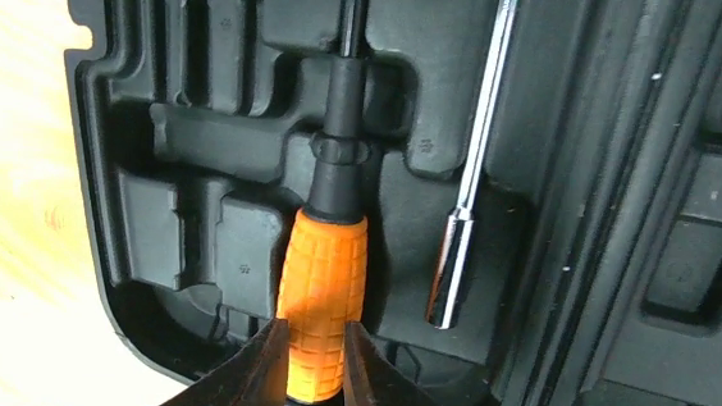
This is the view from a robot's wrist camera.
<question>Using only one horizontal arrow key, which one, right or left, walks a crosshair from the orange-handled screwdriver near x=324, y=264 onto the thin screwdriver near x=447, y=284?</question>
<answer>right</answer>
<question>To stop the orange-handled screwdriver near x=324, y=264 from being pushed sideways into the thin screwdriver near x=447, y=284, which side of the orange-handled screwdriver near x=324, y=264 should a stopper go on, left or right, as the camera sees it?</question>
<answer>right</answer>
